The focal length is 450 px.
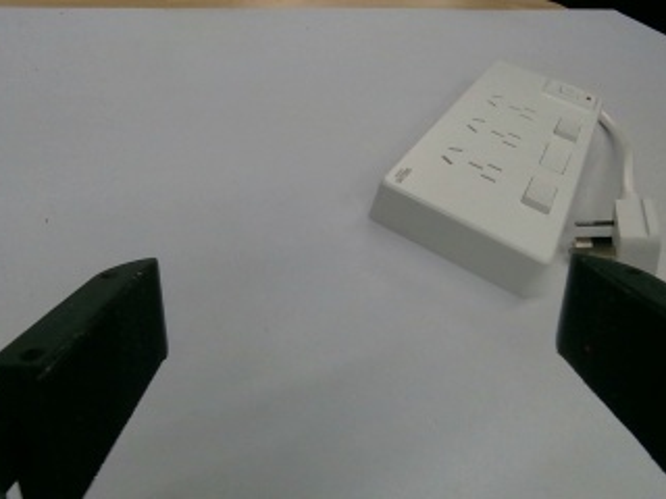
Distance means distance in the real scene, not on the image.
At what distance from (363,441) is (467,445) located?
3.8 centimetres

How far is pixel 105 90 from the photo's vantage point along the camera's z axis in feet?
0.91

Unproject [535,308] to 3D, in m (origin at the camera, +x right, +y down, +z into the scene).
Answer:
(0.094, 0.028, 0.213)

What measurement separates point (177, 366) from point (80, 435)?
0.10m

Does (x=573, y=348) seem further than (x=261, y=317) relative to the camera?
No

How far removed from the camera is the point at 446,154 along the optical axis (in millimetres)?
247

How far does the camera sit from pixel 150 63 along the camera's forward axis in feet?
1.02

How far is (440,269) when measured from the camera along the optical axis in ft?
0.72

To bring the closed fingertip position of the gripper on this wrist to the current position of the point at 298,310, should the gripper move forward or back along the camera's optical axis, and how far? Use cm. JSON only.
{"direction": "forward", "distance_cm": 7.4}

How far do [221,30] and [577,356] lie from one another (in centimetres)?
37.1

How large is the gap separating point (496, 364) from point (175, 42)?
0.32m

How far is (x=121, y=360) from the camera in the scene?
0.08 meters

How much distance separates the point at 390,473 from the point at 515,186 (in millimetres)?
157

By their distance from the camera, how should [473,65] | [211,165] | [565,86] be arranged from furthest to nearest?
[473,65]
[565,86]
[211,165]

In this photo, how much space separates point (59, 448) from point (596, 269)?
9.5 cm

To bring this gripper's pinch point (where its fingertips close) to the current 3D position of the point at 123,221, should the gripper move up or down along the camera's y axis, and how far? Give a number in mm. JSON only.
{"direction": "up", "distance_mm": 21}

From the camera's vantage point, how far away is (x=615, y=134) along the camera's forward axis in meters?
0.34

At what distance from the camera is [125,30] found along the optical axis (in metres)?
0.34

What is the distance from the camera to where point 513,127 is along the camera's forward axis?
0.924ft

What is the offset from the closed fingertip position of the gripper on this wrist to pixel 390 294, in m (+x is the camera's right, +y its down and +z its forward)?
(0.021, 0.013, 0.090)

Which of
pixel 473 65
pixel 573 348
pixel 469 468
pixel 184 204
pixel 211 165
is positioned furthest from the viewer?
pixel 473 65

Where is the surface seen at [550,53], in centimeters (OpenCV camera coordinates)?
(22.1, -20.0, 46.7)

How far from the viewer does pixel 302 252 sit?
21.2 cm

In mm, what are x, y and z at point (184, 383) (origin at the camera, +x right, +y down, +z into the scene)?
(-53, 48, 157)

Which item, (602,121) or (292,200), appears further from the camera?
(602,121)

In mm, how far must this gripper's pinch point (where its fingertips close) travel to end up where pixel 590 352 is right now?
53

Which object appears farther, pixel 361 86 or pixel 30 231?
pixel 361 86
